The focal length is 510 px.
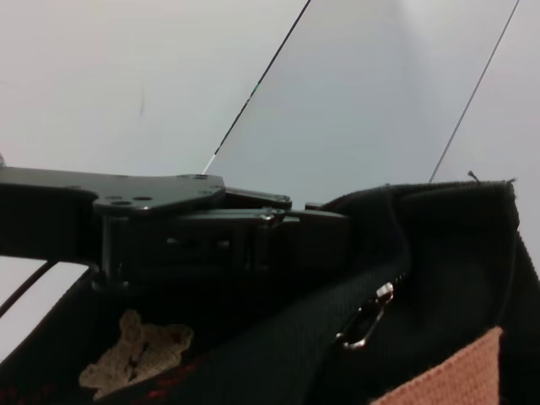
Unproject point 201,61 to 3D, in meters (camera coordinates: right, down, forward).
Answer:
(-0.118, -0.227, 0.814)

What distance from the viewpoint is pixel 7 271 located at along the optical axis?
2.165 feet

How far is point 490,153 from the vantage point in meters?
0.610

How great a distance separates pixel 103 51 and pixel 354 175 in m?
0.397

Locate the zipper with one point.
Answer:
(385,292)

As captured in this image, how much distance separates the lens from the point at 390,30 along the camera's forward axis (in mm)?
783

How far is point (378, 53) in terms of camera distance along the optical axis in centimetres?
77.3

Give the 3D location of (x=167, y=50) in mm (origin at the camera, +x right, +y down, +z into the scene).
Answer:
(-165, -234, 784)

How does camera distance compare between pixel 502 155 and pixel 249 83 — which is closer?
pixel 502 155

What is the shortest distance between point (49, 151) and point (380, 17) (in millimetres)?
533

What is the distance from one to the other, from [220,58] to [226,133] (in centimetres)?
12.1

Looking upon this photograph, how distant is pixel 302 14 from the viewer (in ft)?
2.981

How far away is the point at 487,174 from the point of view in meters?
0.599

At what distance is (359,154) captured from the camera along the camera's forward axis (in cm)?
70.4

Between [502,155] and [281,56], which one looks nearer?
[502,155]

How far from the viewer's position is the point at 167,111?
0.798 metres

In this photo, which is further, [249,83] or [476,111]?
[249,83]

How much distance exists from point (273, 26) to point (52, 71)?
0.368 metres
